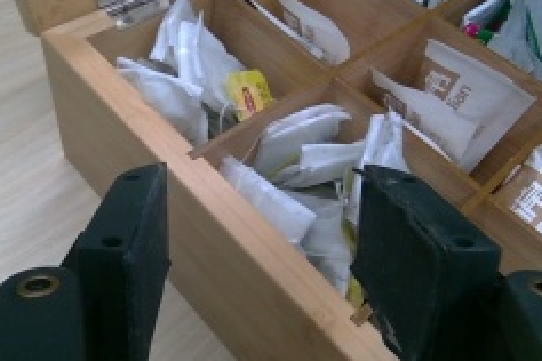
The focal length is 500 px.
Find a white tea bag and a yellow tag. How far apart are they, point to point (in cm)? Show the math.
White tea bag: at (287, 213), depth ≈ 15.8 cm
Yellow tag: at (250, 92), depth ≈ 20.0 cm
Offset in the image plane ≈ 4.7 cm
Depth offset = 20.0 - 15.8 = 4.2 cm
Straight-line distance = √(offset in the image plane² + depth offset²) = √(4.7² + 4.2²) = 6.3 cm
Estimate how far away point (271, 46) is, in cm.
21.1
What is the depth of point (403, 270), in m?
0.09
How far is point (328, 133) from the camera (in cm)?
19.3
